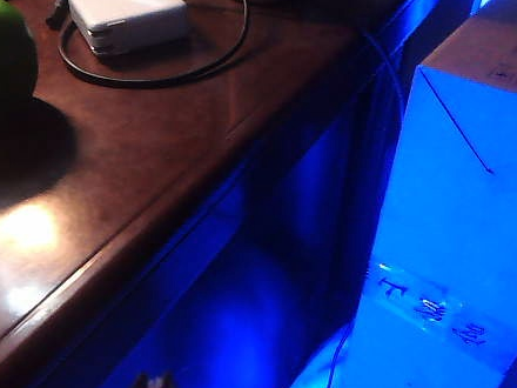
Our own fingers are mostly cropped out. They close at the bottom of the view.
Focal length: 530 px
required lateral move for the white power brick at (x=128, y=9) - Left.
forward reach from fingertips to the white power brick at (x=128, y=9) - 13.8 inches.
